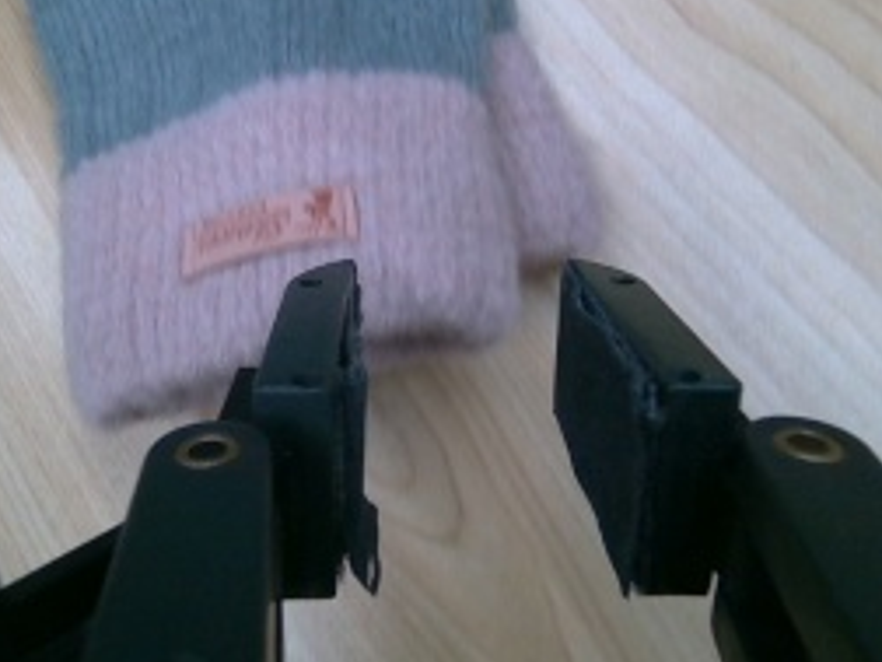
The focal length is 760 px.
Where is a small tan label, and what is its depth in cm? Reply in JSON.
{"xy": [295, 218], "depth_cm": 14.2}
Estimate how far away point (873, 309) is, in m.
0.155
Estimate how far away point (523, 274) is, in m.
0.161
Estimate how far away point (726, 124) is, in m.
0.166
